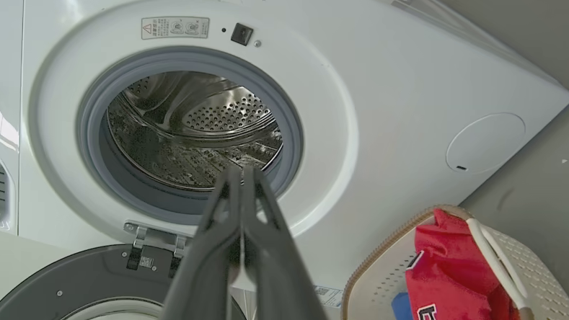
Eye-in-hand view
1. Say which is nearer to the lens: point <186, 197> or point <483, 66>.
Point <483, 66>
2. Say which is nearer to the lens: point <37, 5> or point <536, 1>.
Point <37, 5>
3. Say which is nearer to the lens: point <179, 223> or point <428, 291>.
Point <428, 291>
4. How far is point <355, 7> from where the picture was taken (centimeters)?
~40.5 cm
